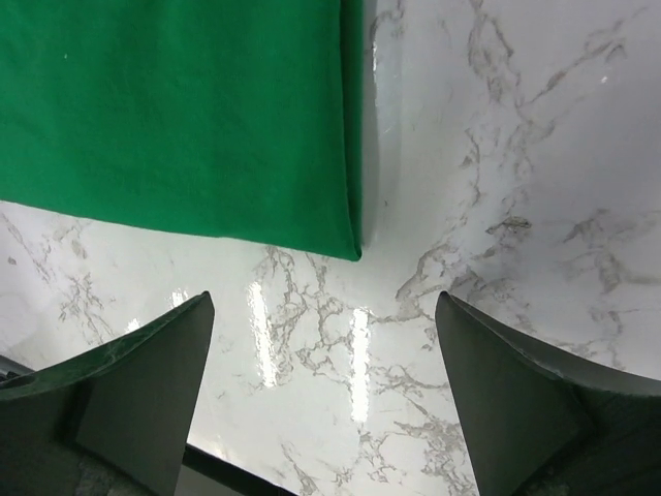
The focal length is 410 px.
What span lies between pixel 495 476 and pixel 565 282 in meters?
0.068

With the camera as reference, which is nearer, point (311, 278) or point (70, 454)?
point (70, 454)

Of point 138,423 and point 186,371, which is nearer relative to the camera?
point 138,423

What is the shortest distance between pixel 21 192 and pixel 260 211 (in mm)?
135

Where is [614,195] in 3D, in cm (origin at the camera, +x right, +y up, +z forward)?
(8.2, 1.5, 11.5)

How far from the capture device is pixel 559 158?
117 millimetres

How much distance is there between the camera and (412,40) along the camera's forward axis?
11.9 centimetres

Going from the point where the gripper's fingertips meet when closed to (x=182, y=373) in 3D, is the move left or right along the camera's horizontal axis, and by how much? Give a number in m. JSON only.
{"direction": "left", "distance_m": 0.041}

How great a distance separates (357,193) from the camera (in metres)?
0.146

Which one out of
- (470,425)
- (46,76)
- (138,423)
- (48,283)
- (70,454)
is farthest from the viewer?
(48,283)

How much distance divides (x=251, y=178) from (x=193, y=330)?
0.187ft

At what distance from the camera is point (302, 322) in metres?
0.196

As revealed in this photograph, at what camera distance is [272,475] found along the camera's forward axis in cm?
28.3

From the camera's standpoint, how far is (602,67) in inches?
4.06

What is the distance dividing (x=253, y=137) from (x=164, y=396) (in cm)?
8.6

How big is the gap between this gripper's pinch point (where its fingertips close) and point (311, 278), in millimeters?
32

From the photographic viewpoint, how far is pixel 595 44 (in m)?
0.101

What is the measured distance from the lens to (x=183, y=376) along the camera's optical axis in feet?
0.389

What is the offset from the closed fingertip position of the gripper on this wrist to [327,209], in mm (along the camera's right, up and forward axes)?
(2, 35, -4)

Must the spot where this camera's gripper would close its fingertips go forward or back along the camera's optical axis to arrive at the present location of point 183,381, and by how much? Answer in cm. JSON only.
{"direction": "back", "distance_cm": 3.1}

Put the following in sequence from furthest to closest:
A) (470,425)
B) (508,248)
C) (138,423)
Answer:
(508,248)
(470,425)
(138,423)

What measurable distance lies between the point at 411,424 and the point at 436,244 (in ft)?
0.331

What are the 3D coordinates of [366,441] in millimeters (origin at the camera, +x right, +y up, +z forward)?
(20, -105, 219)

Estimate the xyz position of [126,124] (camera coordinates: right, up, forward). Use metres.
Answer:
(-0.077, 0.048, 0.153)

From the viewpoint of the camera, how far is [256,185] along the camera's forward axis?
0.485 feet

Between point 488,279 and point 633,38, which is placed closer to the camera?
point 633,38

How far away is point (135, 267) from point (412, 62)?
189 millimetres
